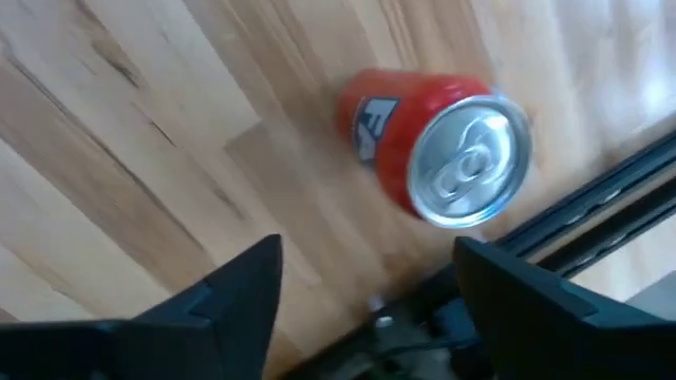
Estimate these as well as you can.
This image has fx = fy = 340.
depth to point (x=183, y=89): 21.1 centimetres
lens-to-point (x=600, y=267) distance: 35.9 centimetres
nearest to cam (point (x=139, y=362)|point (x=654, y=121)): Point (x=139, y=362)
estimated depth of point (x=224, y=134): 22.6 centimetres
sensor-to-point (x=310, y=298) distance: 29.2 centimetres
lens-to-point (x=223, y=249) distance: 25.7 centimetres
